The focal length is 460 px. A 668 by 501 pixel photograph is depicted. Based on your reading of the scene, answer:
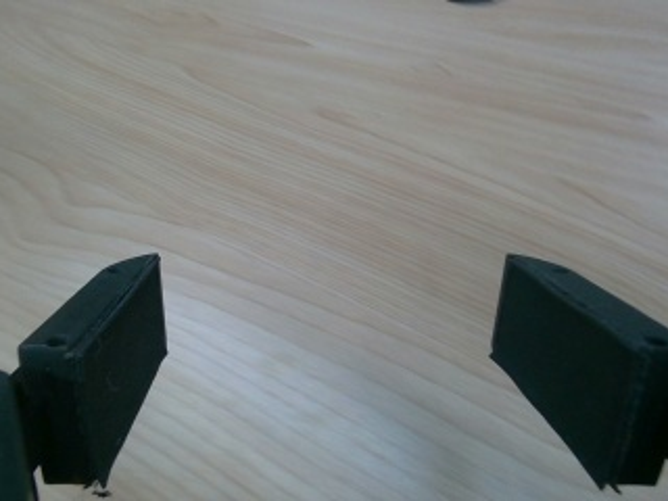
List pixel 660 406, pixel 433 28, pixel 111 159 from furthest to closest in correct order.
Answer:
pixel 433 28
pixel 111 159
pixel 660 406

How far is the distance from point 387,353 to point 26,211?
174mm

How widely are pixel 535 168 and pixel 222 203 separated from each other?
0.452 ft

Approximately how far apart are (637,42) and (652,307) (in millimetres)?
169

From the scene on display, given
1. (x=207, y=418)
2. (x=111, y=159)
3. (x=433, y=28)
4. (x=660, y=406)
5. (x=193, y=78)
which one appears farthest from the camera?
(x=433, y=28)

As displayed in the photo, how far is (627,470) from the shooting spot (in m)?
0.07

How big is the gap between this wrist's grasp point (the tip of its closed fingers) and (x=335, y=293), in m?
0.06

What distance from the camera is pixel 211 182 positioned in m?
0.20

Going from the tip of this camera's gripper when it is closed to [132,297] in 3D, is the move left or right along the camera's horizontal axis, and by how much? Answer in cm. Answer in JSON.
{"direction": "left", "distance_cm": 3.4}

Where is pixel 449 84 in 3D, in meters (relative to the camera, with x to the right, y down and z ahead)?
(0.060, -0.087, 0.243)

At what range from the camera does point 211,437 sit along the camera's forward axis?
14.1cm

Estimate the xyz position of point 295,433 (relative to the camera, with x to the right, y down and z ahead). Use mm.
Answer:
(-12, 57, 142)

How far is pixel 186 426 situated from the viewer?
0.14 metres

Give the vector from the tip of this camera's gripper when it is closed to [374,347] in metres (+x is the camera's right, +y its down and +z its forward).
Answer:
(0.016, 0.027, 0.046)

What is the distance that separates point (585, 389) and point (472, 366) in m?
0.08

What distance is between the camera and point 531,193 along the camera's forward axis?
0.20m

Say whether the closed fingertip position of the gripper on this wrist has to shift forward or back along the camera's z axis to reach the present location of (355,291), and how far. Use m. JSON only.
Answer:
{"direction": "forward", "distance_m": 0.059}

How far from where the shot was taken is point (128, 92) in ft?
0.82

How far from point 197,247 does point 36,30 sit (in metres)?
0.24

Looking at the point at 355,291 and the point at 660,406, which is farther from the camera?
the point at 355,291

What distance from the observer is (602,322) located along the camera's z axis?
74 millimetres

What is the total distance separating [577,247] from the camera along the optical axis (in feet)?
0.60

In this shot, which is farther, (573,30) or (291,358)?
(573,30)

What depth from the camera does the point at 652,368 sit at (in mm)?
68

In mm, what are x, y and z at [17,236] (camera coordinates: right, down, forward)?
(-140, -6, 188)

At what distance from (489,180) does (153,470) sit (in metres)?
0.17

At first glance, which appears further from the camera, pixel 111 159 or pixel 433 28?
pixel 433 28
